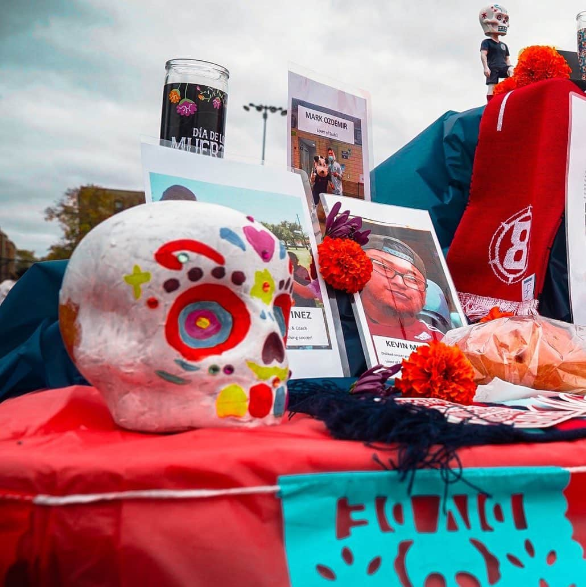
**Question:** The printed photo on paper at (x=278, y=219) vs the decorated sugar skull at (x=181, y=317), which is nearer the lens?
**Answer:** decorated sugar skull

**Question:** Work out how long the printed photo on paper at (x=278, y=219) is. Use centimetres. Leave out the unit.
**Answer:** 33.8

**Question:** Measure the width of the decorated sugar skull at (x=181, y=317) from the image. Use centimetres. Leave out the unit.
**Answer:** 19.4

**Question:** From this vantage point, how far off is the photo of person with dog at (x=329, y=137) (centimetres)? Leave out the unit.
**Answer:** 129.3

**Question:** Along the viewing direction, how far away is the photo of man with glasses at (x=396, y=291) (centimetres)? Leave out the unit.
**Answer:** 118.9

